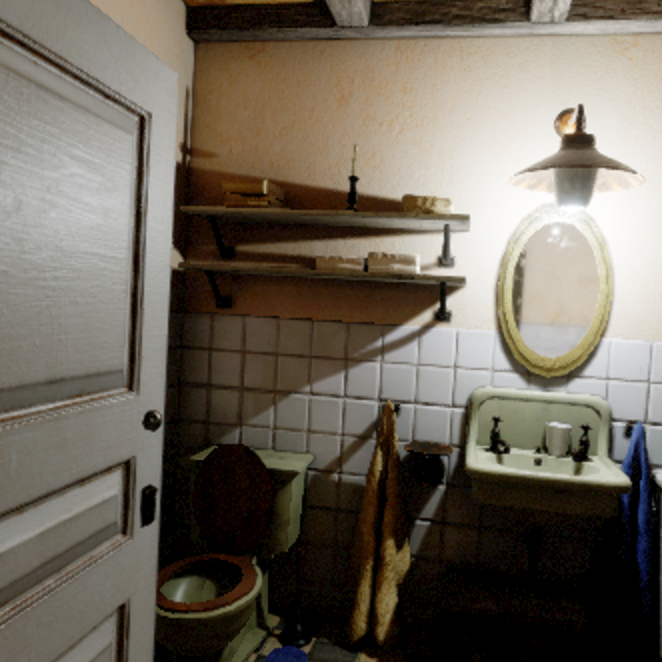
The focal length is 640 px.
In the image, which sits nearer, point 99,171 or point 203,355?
point 99,171

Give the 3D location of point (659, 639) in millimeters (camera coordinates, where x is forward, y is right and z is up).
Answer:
(2613, 1368, -1284)

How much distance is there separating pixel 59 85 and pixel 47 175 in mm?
186

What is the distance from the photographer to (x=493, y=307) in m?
2.95

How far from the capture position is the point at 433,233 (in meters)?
3.00

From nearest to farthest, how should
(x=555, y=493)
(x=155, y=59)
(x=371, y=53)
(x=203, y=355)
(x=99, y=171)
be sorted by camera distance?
1. (x=99, y=171)
2. (x=155, y=59)
3. (x=555, y=493)
4. (x=371, y=53)
5. (x=203, y=355)

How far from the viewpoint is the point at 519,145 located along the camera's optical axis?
9.53 ft

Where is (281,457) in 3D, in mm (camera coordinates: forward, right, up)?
(3071, -237, -609)

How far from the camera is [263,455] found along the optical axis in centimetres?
309

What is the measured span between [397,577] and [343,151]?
79.9 inches

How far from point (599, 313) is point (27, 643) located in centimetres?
246

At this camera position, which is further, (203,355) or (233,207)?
(203,355)

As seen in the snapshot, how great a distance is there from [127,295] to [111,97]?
44 centimetres

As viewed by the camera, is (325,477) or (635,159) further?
(325,477)

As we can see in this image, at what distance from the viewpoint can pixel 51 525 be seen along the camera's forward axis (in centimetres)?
130

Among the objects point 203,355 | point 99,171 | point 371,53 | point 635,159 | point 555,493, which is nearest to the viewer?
point 99,171

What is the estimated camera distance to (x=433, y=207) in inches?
107

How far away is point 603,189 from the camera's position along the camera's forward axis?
2.75 meters

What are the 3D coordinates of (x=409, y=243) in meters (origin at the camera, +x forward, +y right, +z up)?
(3.02, 0.37, 0.41)

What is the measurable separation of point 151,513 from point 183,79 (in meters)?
2.24

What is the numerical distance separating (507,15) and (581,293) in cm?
126

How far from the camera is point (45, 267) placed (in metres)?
1.23

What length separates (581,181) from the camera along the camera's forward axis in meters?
2.52
